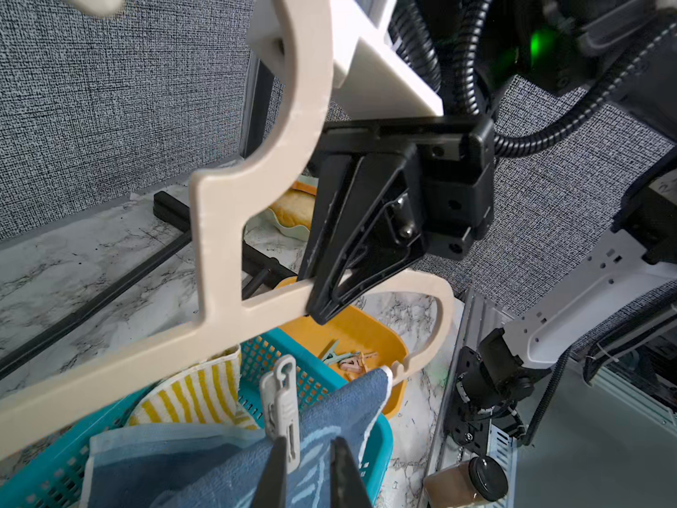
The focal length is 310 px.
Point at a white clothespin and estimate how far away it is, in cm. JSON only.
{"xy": [279, 381], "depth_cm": 15.2}
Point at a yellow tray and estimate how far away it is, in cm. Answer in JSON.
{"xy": [361, 335], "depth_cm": 53.3}
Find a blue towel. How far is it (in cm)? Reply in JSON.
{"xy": [176, 498], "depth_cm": 14.4}
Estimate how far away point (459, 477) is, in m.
0.37
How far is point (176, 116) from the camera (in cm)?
64.8
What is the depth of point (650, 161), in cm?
52.3
